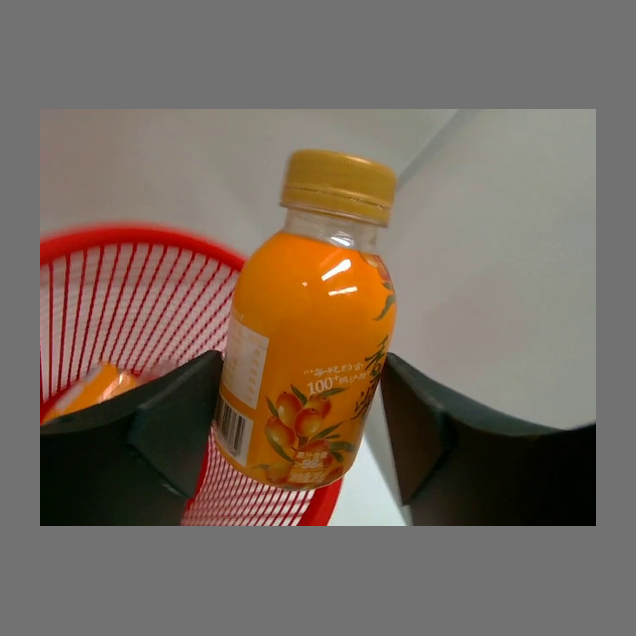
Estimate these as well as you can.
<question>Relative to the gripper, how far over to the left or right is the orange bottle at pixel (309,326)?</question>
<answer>0.5 centimetres right.</answer>
